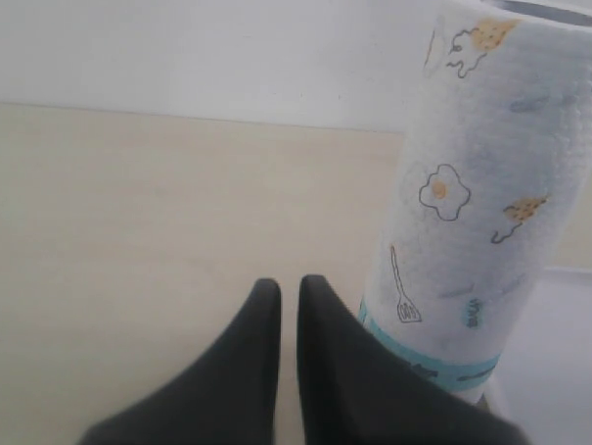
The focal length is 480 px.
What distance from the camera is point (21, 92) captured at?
626 mm

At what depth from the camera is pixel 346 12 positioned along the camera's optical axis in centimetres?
58.6

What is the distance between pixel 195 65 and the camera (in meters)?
0.61

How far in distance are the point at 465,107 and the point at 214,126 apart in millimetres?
486

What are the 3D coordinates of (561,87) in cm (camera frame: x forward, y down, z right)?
(17.4, -4.8, 9.5)

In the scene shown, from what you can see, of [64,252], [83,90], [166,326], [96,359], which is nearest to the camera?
[96,359]

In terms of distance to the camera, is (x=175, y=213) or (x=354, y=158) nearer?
(x=175, y=213)

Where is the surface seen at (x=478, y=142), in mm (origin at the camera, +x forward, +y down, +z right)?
(192, -32, 72)

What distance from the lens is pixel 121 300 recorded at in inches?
14.24

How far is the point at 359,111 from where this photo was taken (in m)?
0.66

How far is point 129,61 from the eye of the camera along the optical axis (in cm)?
60.9

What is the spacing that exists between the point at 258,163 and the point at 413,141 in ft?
1.19

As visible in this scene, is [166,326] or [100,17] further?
[100,17]

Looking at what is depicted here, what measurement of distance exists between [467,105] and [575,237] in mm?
386

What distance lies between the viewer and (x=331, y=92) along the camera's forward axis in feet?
2.12

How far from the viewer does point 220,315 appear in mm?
359

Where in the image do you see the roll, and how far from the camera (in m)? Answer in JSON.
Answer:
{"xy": [478, 207], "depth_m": 0.203}

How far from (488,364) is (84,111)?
0.58 m
